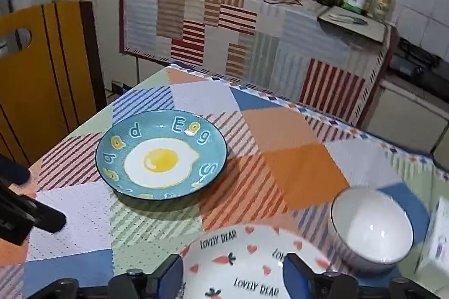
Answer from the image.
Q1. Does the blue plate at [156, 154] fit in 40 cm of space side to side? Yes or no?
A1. yes

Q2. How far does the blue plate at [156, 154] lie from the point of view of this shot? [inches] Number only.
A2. 18.4

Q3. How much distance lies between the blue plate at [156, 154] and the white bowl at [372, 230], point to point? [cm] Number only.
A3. 33.4

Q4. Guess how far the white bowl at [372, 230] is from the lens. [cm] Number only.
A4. 39.0

